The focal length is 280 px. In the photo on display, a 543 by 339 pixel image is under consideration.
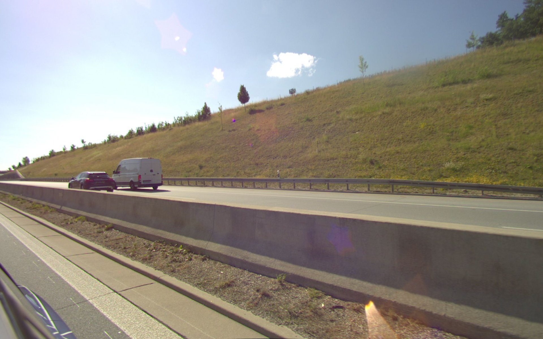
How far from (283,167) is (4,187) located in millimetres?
22520

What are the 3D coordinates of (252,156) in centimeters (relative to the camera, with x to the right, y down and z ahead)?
(-172, -136, 3184)

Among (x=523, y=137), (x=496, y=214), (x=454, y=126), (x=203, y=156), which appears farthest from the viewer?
(x=203, y=156)

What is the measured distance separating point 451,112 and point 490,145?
724cm

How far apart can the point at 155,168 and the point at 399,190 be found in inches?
618

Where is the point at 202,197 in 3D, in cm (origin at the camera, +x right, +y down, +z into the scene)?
(-349, 153, 1528)

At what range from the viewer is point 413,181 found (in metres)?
14.8

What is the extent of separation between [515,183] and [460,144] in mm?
5641

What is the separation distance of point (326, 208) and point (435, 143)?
14.3 metres

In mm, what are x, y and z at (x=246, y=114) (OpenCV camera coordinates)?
(-4525, -11452, 61111)

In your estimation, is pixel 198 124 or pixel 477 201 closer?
pixel 477 201

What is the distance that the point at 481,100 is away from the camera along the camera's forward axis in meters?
24.2

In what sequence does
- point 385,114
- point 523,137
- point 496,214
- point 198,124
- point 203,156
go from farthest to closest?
point 198,124 → point 203,156 → point 385,114 → point 523,137 → point 496,214

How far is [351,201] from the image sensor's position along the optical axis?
12049mm

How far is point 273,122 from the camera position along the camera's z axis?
145 feet

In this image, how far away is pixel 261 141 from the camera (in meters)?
36.4

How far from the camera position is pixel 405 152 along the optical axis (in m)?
20.2

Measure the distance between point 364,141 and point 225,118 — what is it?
4648cm

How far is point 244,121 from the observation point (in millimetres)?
53613

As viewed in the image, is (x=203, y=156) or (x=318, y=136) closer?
(x=318, y=136)

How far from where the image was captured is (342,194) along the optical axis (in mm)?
15685

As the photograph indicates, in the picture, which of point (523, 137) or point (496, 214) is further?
point (523, 137)

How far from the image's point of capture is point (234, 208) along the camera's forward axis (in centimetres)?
1021
